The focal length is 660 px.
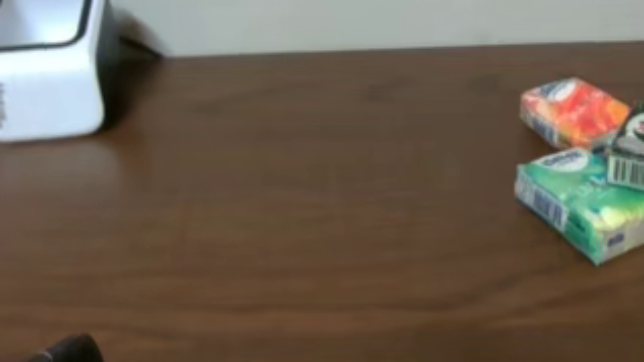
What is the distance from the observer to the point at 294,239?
391 millimetres

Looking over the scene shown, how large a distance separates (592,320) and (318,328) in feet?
0.445

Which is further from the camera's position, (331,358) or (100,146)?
(100,146)

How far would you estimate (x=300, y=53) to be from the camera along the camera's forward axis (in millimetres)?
612

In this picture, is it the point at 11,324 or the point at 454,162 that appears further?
the point at 454,162

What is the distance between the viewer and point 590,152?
38.7 cm

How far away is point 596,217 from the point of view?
0.339m

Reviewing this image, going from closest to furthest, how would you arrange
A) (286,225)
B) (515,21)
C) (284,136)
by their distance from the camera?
(286,225) < (284,136) < (515,21)

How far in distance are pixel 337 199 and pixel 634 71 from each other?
11.94 inches

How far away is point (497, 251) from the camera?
0.363 meters

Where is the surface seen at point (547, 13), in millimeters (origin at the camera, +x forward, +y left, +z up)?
(570, -206, 153)

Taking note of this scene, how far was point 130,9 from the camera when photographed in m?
0.594

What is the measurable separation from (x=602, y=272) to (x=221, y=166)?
257 millimetres

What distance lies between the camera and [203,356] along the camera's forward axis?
1.071 ft

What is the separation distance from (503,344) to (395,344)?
0.051 m

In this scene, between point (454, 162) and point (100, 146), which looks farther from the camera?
point (100, 146)

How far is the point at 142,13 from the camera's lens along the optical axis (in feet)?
1.954

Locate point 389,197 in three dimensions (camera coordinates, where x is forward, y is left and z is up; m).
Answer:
(0.416, -0.044, -0.010)

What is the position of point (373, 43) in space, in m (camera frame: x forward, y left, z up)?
(0.598, -0.049, 0.126)

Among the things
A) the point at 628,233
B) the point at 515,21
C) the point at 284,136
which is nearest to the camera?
the point at 628,233

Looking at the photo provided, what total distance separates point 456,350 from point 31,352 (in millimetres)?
202

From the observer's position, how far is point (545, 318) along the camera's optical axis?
1.049 ft

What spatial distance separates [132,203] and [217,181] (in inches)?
2.09
